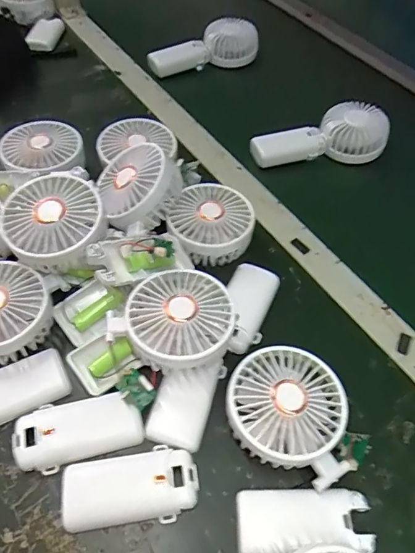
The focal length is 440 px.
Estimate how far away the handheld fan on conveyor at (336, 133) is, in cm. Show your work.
Edges: (249, 140), (389, 133)
Physical span ≈ 18.1 cm
Span in pixels = √((389 − 249)² + (140 − 133)²) = 140 px
Distance from the camera = focal length × physical span / span in pixels = 440 × 18.1 / 140 = 56.9 cm
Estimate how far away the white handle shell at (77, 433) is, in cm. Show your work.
Edges: (12, 453), (139, 410)
Physical span ≈ 10.2 cm
Span in pixels = √((139 − 12)² + (453 − 410)²) = 134 px
Distance from the camera = focal length × physical span / span in pixels = 440 × 10.2 / 134 = 33.5 cm
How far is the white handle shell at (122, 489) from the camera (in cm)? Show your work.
Edges: (61, 494), (199, 480)
Physical span ≈ 9.9 cm
Span in pixels = √((199 − 61)² + (494 − 480)²) = 139 px
Distance from the camera = focal length × physical span / span in pixels = 440 × 9.9 / 139 = 31.3 cm
